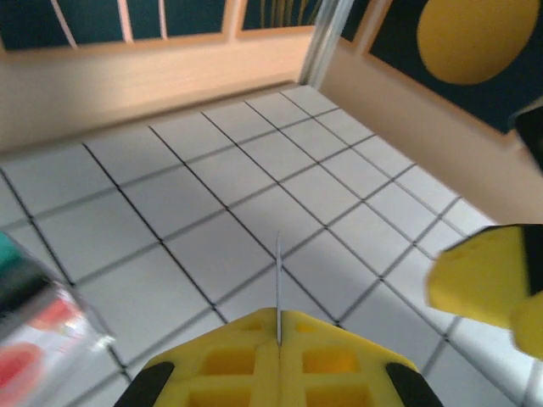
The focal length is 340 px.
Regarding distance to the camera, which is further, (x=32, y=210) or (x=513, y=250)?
(x=32, y=210)

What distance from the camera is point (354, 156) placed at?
61.5 centimetres

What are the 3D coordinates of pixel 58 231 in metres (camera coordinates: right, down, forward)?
(-0.232, 0.029, 0.365)

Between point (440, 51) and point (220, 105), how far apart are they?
0.413 metres

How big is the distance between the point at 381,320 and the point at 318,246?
0.387ft

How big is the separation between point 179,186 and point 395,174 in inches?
15.25

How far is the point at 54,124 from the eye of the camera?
0.457 metres

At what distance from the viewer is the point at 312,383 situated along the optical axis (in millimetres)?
58

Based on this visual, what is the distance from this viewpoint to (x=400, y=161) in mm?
645

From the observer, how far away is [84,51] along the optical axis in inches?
16.71

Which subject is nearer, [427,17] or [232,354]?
[232,354]

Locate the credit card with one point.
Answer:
(278,275)

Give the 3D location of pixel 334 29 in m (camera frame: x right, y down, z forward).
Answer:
(0.138, -0.374, 0.708)

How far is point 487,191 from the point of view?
2.057 ft

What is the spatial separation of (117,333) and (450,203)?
1.827ft

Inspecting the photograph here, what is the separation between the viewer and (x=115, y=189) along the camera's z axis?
42.5 centimetres

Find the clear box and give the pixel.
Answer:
[38, 314]

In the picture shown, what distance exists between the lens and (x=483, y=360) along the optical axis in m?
0.396
